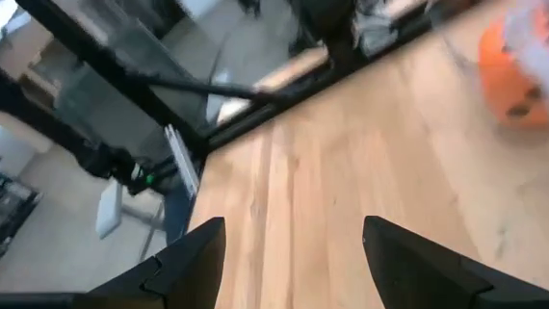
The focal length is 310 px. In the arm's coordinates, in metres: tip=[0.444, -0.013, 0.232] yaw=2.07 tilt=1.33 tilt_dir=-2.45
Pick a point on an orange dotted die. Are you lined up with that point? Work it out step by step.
Orange dotted die: pixel (513, 94)
Where the gripper would land if it went straight down: below the picture
Gap right in the picture ≈ 0.152 m
Gap up in the picture ≈ 0.186 m
Picture right, in the arm's axes = (cos(yaw), sin(yaw)) = (cos(2.07), sin(2.07)) = (-0.479, 0.878)
Picture up, in the arm's axes = (-sin(yaw), cos(yaw)) = (-0.878, -0.479)
Move = gap right · picture right + gap up · picture up = 0.152 · (-0.479, 0.878) + 0.186 · (-0.878, -0.479) = (-0.236, 0.044) m
New position = tip + move = (0.444, -0.013) + (-0.236, 0.044) = (0.208, 0.031) m
Distance to move = √((-0.236)² + 0.044²) = 0.240 m
Lined up (within 0.02 m)? 0.240 ≥ 0.02, so no
